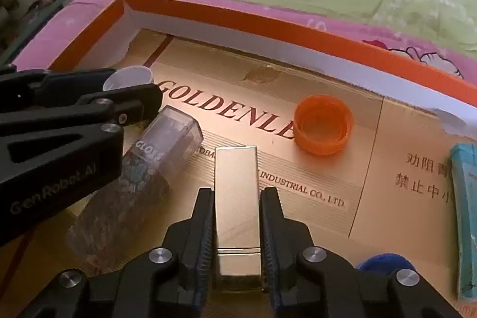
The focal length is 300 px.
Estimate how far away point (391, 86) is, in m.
0.151
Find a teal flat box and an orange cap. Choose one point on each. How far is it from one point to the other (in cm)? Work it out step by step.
Teal flat box: at (474, 220), depth ~ 10.3 cm
Orange cap: at (323, 125), depth ~ 14.9 cm
Offset across the image ~ 8.0 cm
Depth offset = 14.9 - 10.3 = 4.6 cm
Distance = sqrt(offset across the image**2 + depth offset**2) = sqrt(8.0**2 + 4.6**2) = 9.2 cm
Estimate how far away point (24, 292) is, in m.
0.110
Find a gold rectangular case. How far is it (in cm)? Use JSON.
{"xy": [236, 205], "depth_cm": 11.2}
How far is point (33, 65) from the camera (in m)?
0.205
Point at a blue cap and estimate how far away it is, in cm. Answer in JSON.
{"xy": [385, 261], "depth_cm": 9.6}
